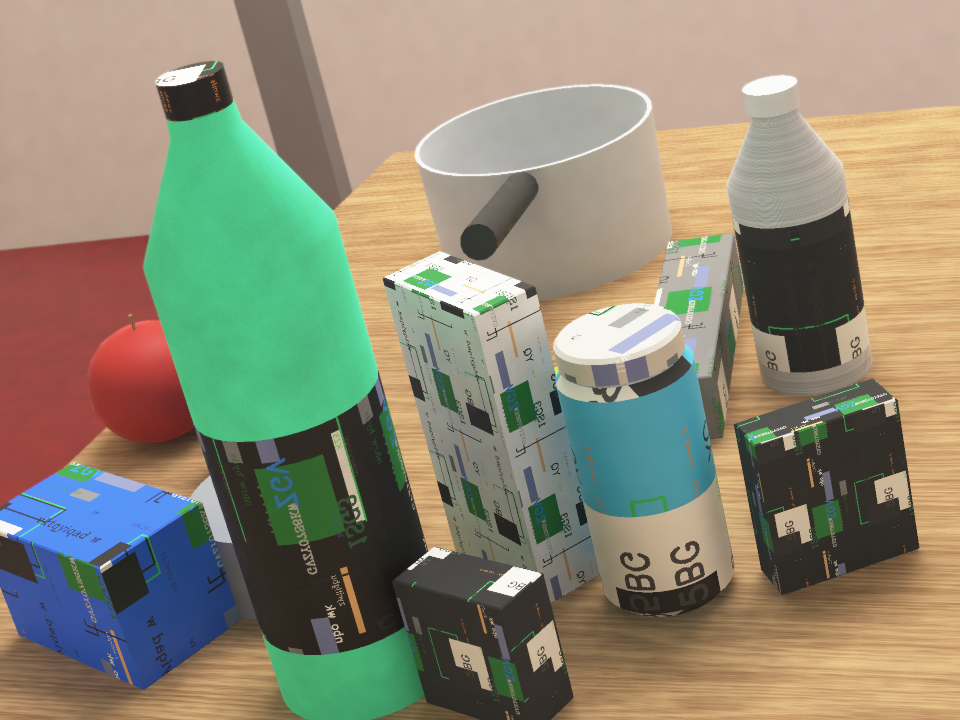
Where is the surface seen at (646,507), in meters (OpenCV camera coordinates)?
(0.078, 0.069, 0.884)

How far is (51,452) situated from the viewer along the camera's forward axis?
3435 millimetres

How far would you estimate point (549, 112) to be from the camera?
4.618ft

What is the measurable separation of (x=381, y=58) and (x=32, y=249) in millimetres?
1053

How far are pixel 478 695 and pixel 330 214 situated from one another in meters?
0.230

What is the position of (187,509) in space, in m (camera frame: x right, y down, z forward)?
(-0.150, 0.076, 0.967)

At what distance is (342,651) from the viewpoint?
34.59 inches

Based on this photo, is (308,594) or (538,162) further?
(538,162)

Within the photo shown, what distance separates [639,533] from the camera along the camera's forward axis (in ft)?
2.924

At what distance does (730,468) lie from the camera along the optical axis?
103.2 cm

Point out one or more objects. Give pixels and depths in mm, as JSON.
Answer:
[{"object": "box", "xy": [493, 417], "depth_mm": 909}]

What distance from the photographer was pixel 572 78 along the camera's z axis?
154.48 inches

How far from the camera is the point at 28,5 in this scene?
4216mm

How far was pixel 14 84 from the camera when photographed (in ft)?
14.190

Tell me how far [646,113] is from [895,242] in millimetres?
192

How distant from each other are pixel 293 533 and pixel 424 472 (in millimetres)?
261

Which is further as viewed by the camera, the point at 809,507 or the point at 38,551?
the point at 38,551

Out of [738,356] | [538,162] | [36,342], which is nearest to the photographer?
[738,356]
